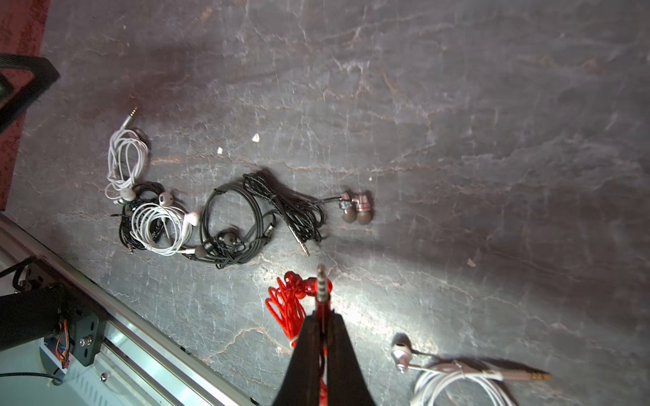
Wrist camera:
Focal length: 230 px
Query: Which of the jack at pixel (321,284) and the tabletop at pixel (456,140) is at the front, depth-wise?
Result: The nearer one is the jack.
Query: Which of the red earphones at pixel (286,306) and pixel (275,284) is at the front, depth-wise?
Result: The nearer one is the red earphones at pixel (286,306).
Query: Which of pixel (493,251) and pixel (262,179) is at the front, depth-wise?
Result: The nearer one is pixel (493,251).
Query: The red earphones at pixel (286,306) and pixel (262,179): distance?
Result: I'd say 11.2 centimetres.
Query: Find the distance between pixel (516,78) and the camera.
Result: 16.6 centimetres, roughly.
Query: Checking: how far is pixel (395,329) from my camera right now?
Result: 18.4 centimetres from the camera.
